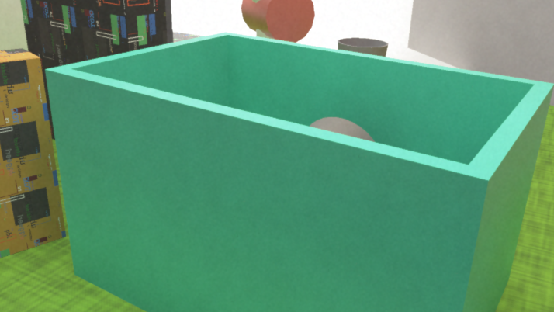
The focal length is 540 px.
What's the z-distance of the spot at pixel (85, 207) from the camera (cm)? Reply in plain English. As far as I can tell, the spot at pixel (85, 207) is 40.3 centimeters from the camera.
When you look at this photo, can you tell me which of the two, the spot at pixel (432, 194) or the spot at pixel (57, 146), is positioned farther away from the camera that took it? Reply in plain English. Checking the spot at pixel (432, 194) against the spot at pixel (57, 146), the farther from the camera turns out to be the spot at pixel (57, 146).
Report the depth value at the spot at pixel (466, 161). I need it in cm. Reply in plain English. The spot at pixel (466, 161) lies at roughly 42.5 centimeters from the camera.
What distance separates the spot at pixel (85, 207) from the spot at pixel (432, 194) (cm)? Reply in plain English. Straight-line distance, the spot at pixel (85, 207) to the spot at pixel (432, 194): 26.6 centimeters.
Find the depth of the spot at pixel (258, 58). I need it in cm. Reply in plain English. The spot at pixel (258, 58) lies at roughly 50.6 centimeters from the camera.
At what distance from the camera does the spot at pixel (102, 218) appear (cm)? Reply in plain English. The spot at pixel (102, 218) lies at roughly 39.6 centimeters from the camera.
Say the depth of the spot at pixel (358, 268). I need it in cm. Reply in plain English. In this image, the depth of the spot at pixel (358, 268) is roughly 28.1 centimeters.
